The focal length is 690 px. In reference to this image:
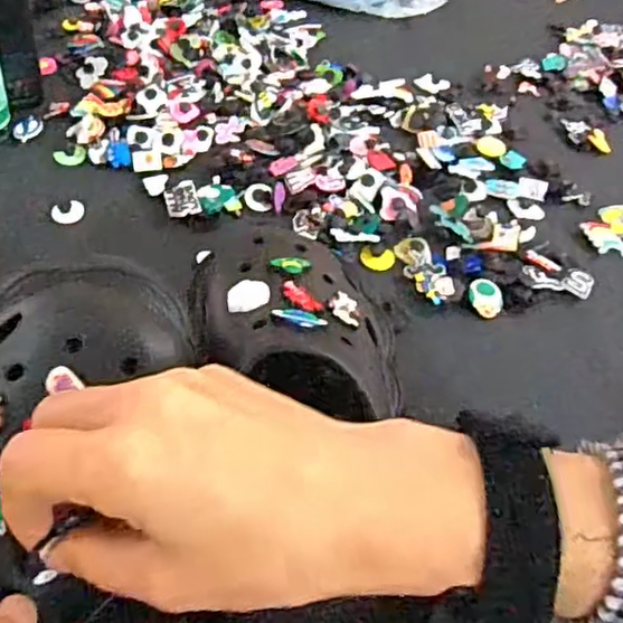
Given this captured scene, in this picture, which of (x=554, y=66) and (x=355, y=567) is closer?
(x=355, y=567)

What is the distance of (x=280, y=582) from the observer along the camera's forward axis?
0.23 meters

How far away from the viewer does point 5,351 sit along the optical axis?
0.30 meters

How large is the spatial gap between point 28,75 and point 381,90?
33.8cm

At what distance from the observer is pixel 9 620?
9.90 inches

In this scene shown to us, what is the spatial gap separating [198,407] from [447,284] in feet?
1.02

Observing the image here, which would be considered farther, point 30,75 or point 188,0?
point 188,0

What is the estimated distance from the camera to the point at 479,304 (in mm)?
506

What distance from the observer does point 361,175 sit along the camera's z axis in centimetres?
57.3

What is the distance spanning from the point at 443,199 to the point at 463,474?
371mm

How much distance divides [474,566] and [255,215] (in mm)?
362

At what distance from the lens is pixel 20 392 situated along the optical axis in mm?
293

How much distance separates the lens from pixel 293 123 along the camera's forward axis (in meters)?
0.61

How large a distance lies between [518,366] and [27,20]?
483 mm

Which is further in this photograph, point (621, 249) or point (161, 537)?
point (621, 249)

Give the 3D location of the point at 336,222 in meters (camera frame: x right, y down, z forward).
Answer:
(0.018, -0.071, 0.527)

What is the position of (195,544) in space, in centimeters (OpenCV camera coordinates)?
(-3.6, 6.8, 22.4)

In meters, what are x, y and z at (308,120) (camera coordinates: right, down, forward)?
(-0.003, -0.178, 0.616)

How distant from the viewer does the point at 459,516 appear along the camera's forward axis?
0.745 feet

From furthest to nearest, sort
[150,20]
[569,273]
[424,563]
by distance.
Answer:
[150,20]
[569,273]
[424,563]

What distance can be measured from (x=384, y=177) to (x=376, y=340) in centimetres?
20.9

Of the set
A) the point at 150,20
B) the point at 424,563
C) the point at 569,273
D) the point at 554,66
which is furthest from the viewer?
the point at 554,66

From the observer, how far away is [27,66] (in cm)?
56.4
